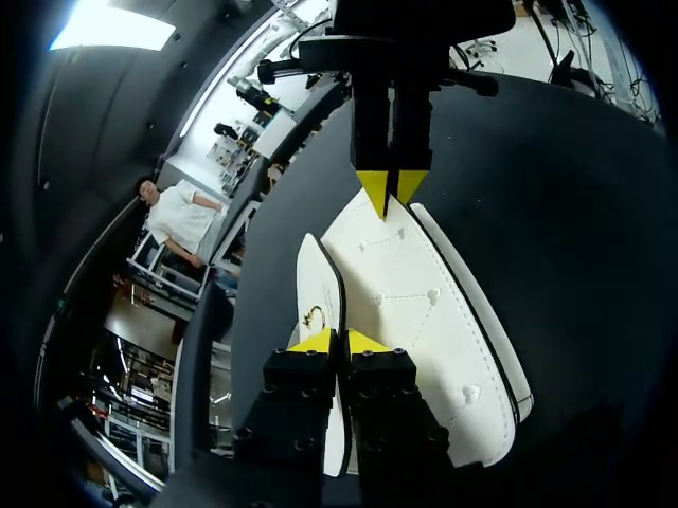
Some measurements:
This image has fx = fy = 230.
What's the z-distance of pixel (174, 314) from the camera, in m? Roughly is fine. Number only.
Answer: 2.13
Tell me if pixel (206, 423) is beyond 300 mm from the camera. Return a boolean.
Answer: true
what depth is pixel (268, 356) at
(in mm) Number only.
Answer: 303
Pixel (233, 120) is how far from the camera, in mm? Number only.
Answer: 4230
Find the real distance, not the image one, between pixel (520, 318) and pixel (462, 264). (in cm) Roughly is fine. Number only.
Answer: 6
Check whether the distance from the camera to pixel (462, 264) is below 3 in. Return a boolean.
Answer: false
